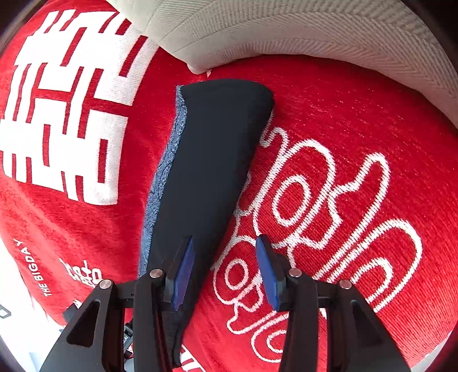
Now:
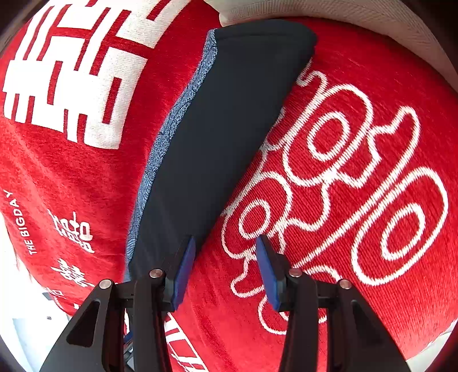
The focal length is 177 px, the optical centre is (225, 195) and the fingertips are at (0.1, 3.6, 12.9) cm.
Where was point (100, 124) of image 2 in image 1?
[96, 183]
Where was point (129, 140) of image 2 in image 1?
[125, 195]
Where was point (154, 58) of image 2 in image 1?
[133, 115]
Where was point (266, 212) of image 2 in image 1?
[245, 269]
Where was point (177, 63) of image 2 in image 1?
[156, 117]
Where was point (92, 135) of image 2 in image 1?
[91, 194]
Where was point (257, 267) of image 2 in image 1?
[244, 311]
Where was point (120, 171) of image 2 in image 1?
[122, 223]
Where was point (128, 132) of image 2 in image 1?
[123, 188]
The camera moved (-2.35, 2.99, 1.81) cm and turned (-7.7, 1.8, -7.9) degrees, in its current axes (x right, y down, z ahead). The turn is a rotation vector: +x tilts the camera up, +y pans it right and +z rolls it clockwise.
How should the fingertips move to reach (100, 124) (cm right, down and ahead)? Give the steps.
Match in image 1: (96, 183)
Lens distortion: too large to triangulate
Depth by eye ≈ 21.1 cm
Right of the camera ≈ -19.7 cm
Down from the camera ≈ -11.3 cm
Offset = (right, down, depth) - fingertips = (-19.7, -11.3, 21.1) - (0.1, 3.6, 12.9) = (-19.8, -14.9, 8.2) cm
Between the fingers? no
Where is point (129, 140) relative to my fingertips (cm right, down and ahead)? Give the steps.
Match in image 1: (125, 195)
Lens distortion: too large to triangulate
Depth by eye ≈ 26.1 cm
Right of the camera ≈ -16.6 cm
Down from the camera ≈ -9.4 cm
Offset = (right, down, depth) - fingertips = (-16.6, -9.4, 26.1) - (0.1, 3.6, 12.9) = (-16.7, -13.0, 13.2) cm
Between the fingers? no
